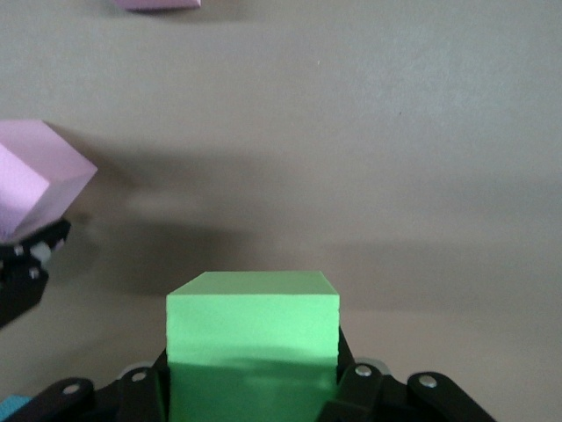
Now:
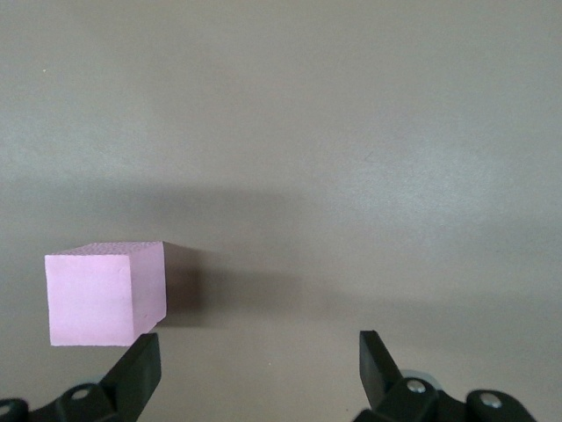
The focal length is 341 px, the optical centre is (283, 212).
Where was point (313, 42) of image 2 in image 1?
out of view
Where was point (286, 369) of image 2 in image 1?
[339, 66]
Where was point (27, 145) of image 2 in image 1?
out of view
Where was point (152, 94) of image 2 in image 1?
out of view
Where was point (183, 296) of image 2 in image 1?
out of view
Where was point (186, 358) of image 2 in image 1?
[225, 57]
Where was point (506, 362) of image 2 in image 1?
out of view
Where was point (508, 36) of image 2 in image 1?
out of view
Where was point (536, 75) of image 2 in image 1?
out of view
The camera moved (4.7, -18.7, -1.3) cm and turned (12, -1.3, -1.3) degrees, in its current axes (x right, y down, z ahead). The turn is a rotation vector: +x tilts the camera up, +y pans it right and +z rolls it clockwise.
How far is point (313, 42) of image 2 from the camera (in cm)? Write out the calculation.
In image 1: out of view, so can't triangulate
Depth ≈ 27.2 cm
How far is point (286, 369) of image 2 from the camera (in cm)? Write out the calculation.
In image 1: (339, 66)
Lens distortion: small
Corrected for the turn = (339, 66) rotated by (-12, 1.3, 1.3) degrees = (346, 145)
Disparity in y = 145 - 369 = -224 px
Pixels from centre = 145 - 212 = -67 px
Depth = (focal length × move down - pixels from centre × move ahead) / disparity = (341 × (-18.7) - (-67) × (-1.3)) / (-224) = (-6376.7 - 87.1) / (-224) = -6463.8 / (-224) = 28.9 cm
